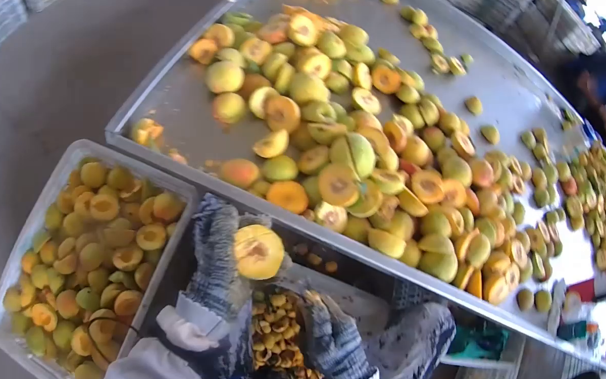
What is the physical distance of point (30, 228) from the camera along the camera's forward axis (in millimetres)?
523

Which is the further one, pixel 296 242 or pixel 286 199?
pixel 296 242

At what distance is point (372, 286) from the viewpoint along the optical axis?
87.8cm

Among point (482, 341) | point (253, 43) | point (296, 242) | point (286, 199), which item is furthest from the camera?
point (296, 242)

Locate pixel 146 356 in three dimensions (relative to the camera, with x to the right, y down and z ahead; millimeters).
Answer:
(-164, 177, 270)

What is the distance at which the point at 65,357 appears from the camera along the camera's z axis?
1.578 feet

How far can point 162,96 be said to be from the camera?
0.548 metres

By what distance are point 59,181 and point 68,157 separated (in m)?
0.063

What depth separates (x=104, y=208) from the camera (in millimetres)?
568

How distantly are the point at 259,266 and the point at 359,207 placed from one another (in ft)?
0.673

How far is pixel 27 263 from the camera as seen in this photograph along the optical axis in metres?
0.504

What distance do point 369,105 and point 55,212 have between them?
2.490ft

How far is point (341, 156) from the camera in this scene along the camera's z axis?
49.9 centimetres

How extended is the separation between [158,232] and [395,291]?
0.721m

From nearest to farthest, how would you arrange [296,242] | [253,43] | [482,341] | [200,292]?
[200,292] < [253,43] < [482,341] < [296,242]

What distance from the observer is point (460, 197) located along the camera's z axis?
57.1cm

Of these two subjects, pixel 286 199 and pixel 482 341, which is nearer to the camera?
pixel 286 199

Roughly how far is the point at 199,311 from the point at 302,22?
1.886 ft

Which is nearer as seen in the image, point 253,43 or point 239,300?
point 239,300

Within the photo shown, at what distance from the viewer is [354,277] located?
891mm

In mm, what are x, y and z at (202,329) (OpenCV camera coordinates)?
(-106, 149, 299)

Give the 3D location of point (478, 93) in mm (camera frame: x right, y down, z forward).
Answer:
(539, -299, 819)

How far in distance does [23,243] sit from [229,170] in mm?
533
